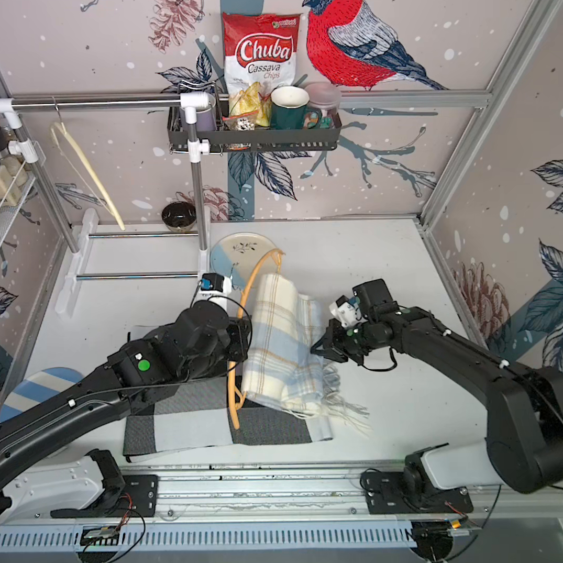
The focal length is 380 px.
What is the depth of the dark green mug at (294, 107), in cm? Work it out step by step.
Endpoints: (269, 107), (318, 107)
True span ≈ 11.0 cm
Span in the image = 318 - 269 = 49 px
Depth = focal length * true span / span in the image = 380 * 11.0 / 49 = 85.3 cm
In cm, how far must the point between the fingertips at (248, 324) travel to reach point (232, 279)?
11.4
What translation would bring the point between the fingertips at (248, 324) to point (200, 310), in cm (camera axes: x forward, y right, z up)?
-19.2, -7.7, 5.6
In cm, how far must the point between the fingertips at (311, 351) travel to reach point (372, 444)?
22.6
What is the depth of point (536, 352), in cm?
85.0
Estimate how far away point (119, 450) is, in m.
0.797
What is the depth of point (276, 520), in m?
0.724
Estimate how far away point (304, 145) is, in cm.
91.2
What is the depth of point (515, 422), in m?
0.433
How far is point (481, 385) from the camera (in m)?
0.490
